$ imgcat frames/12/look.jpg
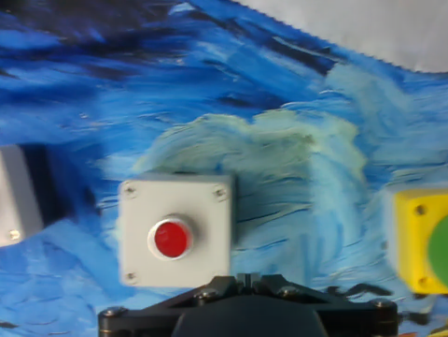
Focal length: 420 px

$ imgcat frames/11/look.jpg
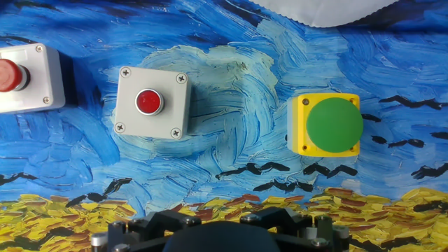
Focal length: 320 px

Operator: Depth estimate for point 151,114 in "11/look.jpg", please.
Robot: 328 millimeters
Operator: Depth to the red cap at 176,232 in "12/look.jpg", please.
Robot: 277 millimeters
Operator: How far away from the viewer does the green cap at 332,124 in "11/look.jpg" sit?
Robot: 342 millimeters
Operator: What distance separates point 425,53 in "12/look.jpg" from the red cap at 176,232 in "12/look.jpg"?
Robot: 248 millimeters
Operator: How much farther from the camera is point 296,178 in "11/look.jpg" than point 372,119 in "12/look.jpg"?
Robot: 74 millimeters
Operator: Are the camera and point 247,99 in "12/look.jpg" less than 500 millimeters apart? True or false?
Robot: True
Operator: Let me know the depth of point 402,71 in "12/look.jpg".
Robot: 344 millimeters
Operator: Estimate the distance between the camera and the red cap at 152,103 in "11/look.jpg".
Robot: 329 millimeters
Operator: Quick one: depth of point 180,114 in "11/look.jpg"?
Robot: 341 millimeters
